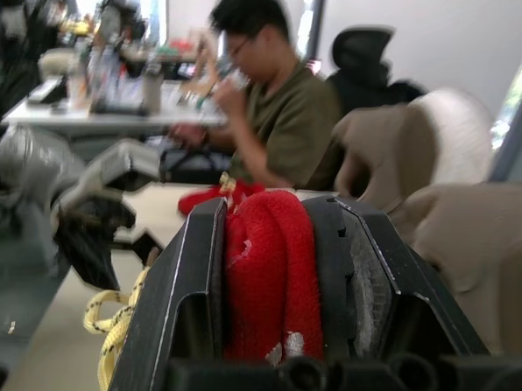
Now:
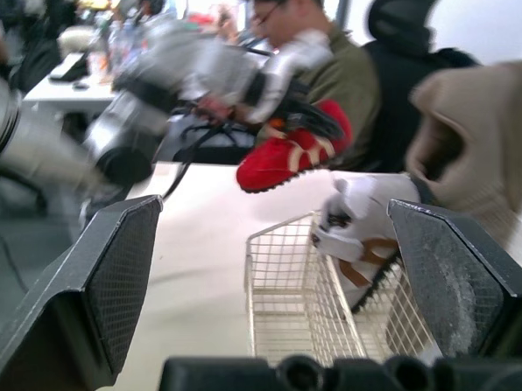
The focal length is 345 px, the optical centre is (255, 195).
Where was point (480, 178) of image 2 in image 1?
[382, 196]
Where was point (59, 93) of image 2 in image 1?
[37, 115]
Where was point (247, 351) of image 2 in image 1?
hidden
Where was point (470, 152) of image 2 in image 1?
[374, 176]
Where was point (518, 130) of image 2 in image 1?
[409, 158]
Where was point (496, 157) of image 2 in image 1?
[393, 179]
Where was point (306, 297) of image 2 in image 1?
hidden
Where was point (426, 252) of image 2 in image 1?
on the gripper
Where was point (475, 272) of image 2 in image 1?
on the gripper
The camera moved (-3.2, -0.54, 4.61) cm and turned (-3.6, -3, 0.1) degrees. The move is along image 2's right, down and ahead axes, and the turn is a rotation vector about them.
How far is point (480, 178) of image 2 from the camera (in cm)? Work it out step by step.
Same point in image 1: (382, 196)
Lens distortion: small
With the camera's turn undone = (382, 196) rotated by (3.6, 3, -0.1) degrees = (403, 174)
Disparity in x = 403 - 480 = -77 px
Pixels from centre = 403 - 255 = 148 px
Depth = (focal length * move right - pixels from centre * move ahead) / disparity = (345 * (-3.2) - 148 * 4.61) / (-77) = (-1104 - 682.28) / (-77) = -1786.28 / (-77) = 23.2 cm
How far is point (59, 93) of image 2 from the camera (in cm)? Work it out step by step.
Same point in image 1: (37, 115)
Lens distortion: small
With the camera's turn undone = (37, 115) rotated by (3.6, 3, -0.1) degrees = (58, 95)
Disparity in y = 95 - 93 = 2 px, too small to triangulate
Estimated depth: about 113.4 cm
